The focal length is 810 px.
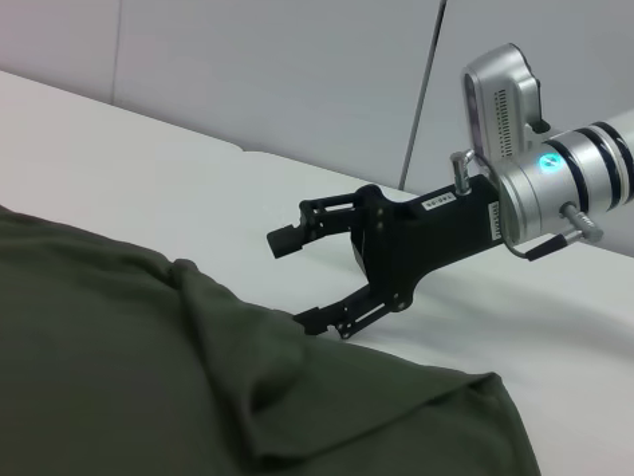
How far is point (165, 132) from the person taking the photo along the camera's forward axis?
89.6 cm

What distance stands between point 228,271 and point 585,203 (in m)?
0.249

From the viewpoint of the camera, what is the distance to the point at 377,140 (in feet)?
2.794

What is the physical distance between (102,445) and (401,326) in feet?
0.789

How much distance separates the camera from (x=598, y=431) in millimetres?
484

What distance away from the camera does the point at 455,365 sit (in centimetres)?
52.7

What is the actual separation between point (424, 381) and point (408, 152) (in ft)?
1.340

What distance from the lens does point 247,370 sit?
0.461m

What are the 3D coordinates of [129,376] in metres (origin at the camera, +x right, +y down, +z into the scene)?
(-0.101, 0.074, 0.443)

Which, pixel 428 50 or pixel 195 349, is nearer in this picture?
pixel 195 349

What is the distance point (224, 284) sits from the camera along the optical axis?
0.570 meters

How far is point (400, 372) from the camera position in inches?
18.98

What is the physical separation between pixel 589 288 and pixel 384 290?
263mm

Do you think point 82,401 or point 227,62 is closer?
point 82,401

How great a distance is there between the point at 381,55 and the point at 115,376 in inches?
19.39

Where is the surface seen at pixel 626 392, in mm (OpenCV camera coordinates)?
(200, 99, 535)

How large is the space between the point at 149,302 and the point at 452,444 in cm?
20.7

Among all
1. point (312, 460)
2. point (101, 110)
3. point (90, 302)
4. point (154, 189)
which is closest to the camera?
point (312, 460)

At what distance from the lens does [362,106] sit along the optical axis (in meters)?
0.846

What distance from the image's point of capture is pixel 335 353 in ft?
1.614

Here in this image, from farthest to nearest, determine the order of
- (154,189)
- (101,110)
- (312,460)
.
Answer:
(101,110), (154,189), (312,460)

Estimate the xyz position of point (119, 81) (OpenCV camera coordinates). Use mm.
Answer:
(-224, -179, 926)

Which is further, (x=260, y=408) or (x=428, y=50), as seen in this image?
(x=428, y=50)
